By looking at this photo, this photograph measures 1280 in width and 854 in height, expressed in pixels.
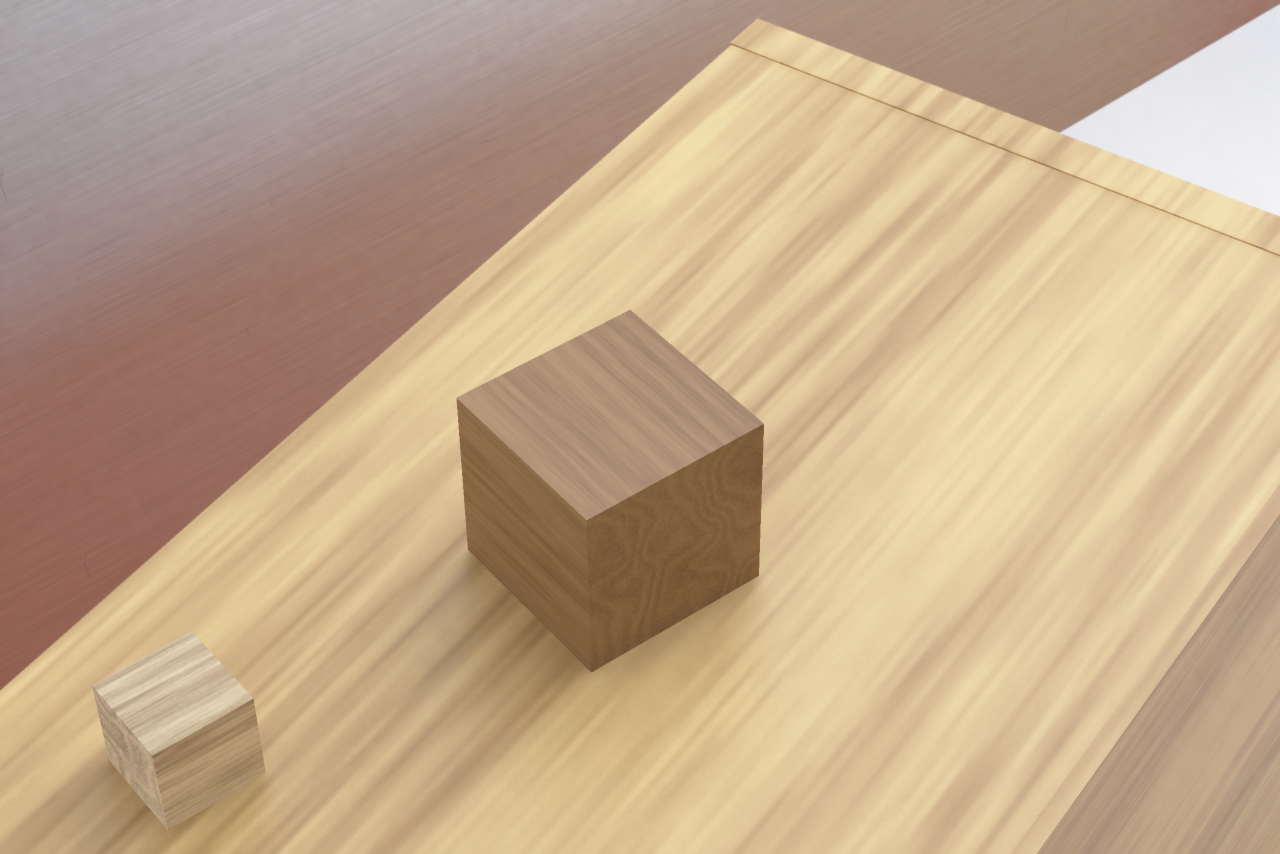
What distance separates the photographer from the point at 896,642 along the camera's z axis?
0.545 m

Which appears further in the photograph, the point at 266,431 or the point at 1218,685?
the point at 266,431

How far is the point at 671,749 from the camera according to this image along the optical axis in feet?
1.720

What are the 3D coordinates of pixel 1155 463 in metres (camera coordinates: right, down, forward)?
(0.114, 0.008, 0.583)

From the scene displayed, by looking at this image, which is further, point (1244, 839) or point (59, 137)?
point (59, 137)

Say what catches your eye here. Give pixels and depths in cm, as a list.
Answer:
- block (180,729): 50.0 cm

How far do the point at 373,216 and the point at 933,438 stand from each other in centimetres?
56.1

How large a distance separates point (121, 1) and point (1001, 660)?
537 mm

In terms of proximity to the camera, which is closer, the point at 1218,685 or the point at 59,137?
the point at 1218,685

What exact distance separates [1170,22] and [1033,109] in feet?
0.363

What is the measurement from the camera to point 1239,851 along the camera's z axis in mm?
697

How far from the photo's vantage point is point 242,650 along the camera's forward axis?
544 millimetres

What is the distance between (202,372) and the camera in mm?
1094

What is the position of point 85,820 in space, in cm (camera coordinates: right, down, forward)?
(-10.8, 7.7, 51.2)

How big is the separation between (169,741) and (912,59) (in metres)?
0.885

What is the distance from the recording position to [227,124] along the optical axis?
102.9 cm

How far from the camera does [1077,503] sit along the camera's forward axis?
574 millimetres

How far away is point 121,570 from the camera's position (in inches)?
44.29
